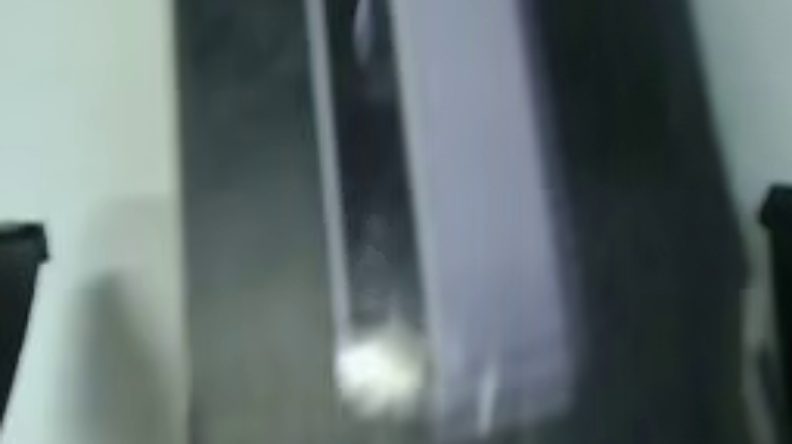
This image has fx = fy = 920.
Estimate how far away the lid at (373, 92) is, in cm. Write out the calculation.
Physical size ≈ 6.0 cm
Endpoints: (180, 108), (700, 66)
Apparent size = sqrt((700 - 180)^2 + (108 - 66)^2) = 522 px
Depth = focal length * physical size / apparent size = 920 * 6.0 / 522 = 10.6 cm
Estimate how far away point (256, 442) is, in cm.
9.7
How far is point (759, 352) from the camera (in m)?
0.097
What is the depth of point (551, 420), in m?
0.094
